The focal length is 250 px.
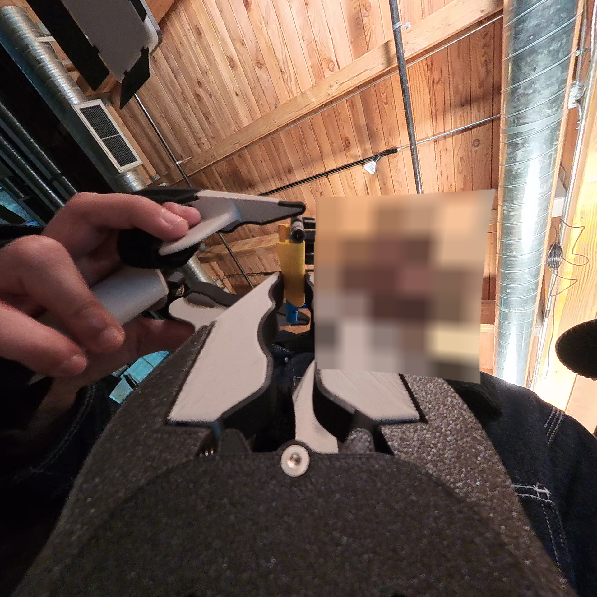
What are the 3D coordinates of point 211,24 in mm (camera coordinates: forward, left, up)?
(2298, 795, 2512)

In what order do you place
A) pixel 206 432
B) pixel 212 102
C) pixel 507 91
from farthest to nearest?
pixel 212 102 > pixel 507 91 > pixel 206 432

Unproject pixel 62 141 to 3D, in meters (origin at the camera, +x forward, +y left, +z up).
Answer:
(3.658, 3.454, 2.287)

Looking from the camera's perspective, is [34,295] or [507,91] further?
[507,91]

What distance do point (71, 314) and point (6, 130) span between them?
6.010 metres

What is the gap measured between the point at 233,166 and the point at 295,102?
1420 millimetres

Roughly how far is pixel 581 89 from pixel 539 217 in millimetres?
681

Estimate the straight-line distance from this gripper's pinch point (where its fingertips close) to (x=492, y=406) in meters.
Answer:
0.253

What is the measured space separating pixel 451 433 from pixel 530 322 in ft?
8.536

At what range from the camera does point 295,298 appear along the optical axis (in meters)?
0.149

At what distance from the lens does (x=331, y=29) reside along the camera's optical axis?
1.953m

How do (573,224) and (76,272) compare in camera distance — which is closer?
(76,272)

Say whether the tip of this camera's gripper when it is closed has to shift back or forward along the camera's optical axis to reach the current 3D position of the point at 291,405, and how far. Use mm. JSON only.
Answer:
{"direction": "forward", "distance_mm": 168}

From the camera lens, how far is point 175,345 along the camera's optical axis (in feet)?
0.619

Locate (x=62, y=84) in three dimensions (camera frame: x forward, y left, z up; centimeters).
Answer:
(260.4, 245.5, 222.2)

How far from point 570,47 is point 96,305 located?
1.909 metres

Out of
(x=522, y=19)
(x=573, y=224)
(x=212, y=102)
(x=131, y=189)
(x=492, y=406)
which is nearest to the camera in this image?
(x=492, y=406)

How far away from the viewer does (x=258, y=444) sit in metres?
0.297

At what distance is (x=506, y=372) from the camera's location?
7.434ft

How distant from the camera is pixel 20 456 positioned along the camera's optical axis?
16.3cm

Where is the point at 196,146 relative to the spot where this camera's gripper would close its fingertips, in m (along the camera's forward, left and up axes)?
(3.101, 1.327, 1.955)

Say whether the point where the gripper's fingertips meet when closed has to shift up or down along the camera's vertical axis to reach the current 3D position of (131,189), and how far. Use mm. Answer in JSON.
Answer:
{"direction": "up", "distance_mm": 1363}

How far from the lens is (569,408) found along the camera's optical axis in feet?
7.913

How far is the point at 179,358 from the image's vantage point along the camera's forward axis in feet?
0.262

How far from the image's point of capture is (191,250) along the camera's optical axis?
170 mm

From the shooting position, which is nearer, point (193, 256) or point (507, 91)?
point (507, 91)

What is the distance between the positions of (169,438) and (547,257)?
262.0cm
